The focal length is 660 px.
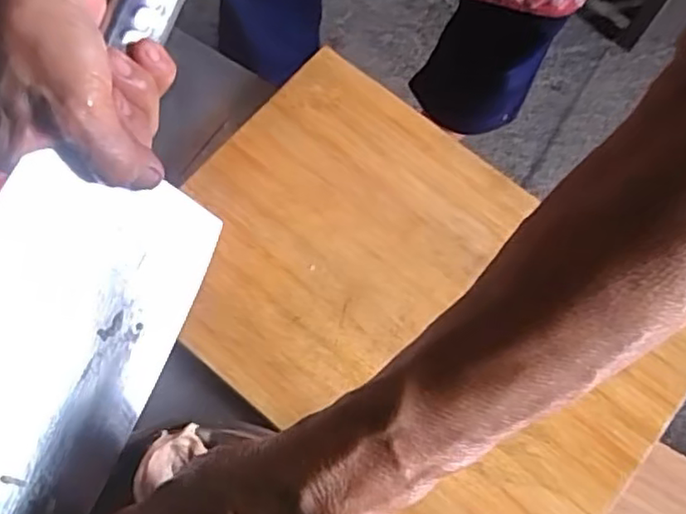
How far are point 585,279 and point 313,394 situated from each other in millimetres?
227

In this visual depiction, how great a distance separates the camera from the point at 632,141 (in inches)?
8.64

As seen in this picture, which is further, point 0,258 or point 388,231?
point 388,231

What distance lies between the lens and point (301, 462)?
0.24 m

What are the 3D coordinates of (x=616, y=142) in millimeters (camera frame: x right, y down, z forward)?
(89, -37, 227)

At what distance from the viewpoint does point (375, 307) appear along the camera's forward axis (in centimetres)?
41.8

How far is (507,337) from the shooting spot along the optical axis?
0.21m

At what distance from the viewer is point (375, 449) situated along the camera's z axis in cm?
22.5

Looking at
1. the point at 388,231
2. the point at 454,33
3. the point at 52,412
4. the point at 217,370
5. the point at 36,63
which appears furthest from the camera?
the point at 454,33

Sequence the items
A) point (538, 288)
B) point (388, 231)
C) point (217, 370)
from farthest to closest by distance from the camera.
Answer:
point (388, 231)
point (217, 370)
point (538, 288)

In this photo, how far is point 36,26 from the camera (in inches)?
9.89

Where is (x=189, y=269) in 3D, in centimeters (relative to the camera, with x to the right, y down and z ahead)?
(-7.9, 0.6, 33.3)

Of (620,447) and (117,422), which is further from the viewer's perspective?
(620,447)

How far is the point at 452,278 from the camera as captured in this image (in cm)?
43.6

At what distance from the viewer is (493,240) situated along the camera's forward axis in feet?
1.48

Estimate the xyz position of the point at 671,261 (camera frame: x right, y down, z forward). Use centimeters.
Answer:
(9.3, 0.2, 19.5)

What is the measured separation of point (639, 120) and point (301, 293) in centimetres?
23.8

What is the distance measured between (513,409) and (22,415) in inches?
8.16

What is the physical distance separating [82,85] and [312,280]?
20.0 cm

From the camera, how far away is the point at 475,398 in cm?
21.5

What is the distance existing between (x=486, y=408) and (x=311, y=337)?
202mm

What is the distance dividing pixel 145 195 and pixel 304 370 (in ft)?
0.49

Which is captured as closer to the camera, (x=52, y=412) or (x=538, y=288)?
(x=538, y=288)
